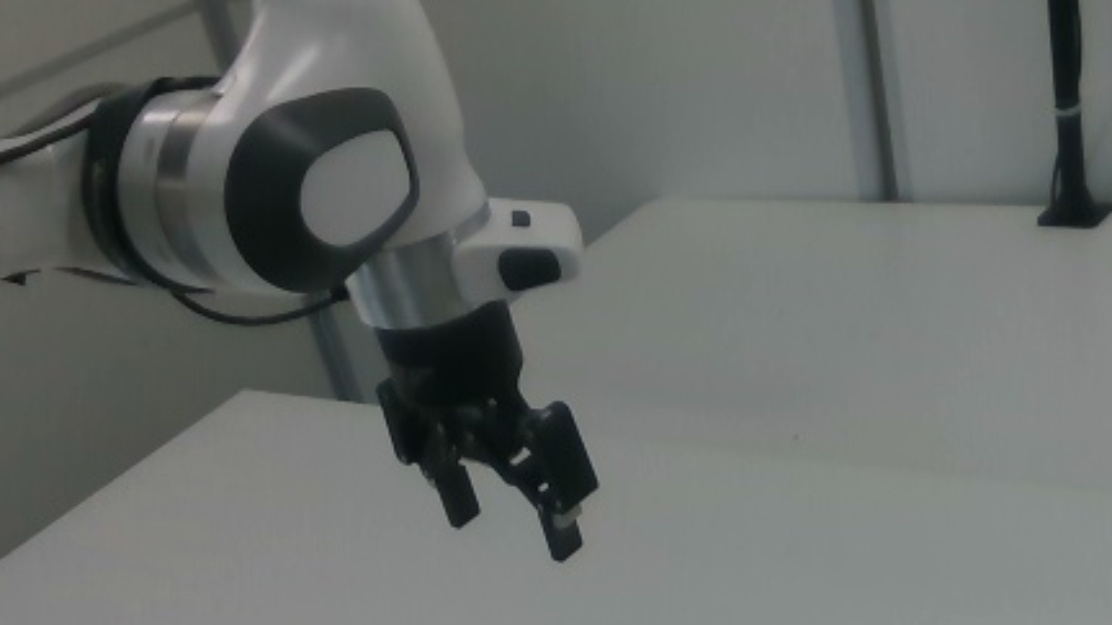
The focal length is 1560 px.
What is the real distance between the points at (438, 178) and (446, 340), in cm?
9.0
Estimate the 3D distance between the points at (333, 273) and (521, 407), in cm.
16.7
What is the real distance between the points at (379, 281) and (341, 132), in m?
0.111
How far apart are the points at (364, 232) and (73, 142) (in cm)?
14.9
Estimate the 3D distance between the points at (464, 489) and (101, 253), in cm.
28.3
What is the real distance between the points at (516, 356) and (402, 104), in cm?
16.5
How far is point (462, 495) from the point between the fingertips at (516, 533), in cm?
4.7
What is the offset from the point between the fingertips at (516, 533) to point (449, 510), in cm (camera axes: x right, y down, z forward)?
-4.4, -1.5, 1.2
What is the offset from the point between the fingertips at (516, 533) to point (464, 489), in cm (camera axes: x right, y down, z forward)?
-3.5, -2.8, 1.7
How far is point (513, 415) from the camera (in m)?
0.892
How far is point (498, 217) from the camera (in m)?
0.853
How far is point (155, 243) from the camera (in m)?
0.748
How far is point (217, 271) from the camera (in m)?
0.744
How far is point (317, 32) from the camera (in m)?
0.748
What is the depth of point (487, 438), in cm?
90.6
